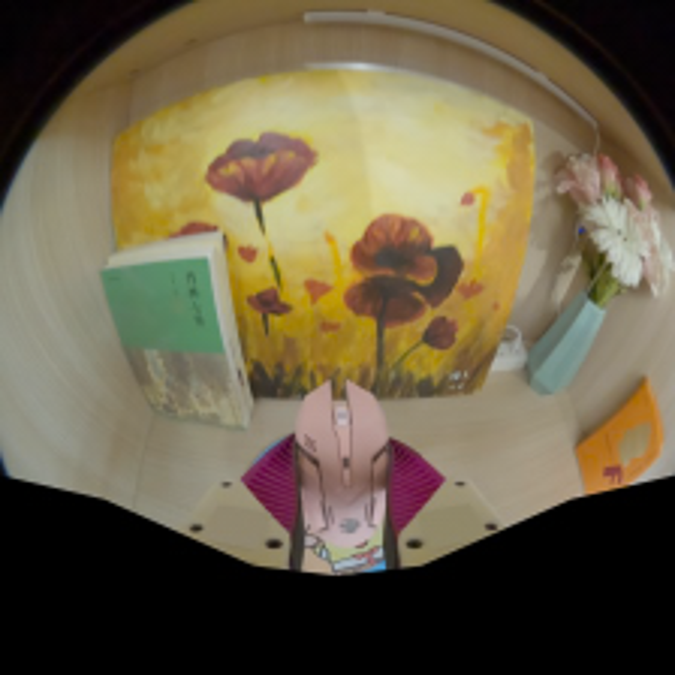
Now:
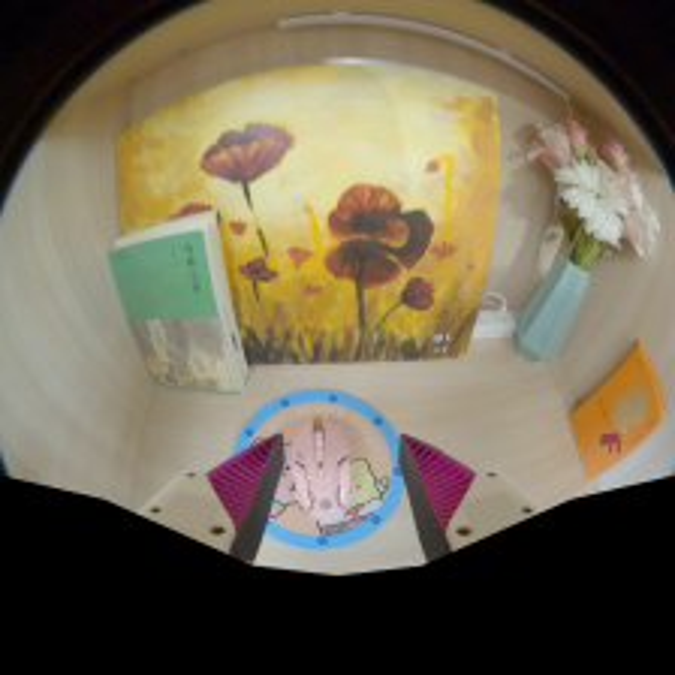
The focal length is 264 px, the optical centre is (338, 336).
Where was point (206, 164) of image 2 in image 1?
[212, 177]
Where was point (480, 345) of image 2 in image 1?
[493, 378]
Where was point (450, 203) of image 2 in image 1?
[482, 239]
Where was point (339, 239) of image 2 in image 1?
[362, 274]
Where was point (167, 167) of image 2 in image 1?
[167, 177]
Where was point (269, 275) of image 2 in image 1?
[281, 308]
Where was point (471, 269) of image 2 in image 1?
[496, 308]
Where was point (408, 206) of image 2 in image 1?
[439, 241]
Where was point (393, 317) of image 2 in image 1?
[412, 356]
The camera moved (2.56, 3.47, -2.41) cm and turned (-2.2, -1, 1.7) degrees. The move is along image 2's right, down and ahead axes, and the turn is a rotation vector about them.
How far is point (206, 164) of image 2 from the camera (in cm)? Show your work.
In image 1: (212, 177)
Lens distortion: too large to triangulate
Estimated depth ≈ 22.2 cm
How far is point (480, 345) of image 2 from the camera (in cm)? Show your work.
In image 1: (493, 378)
Lens distortion: too large to triangulate
Estimated depth ≈ 41.0 cm
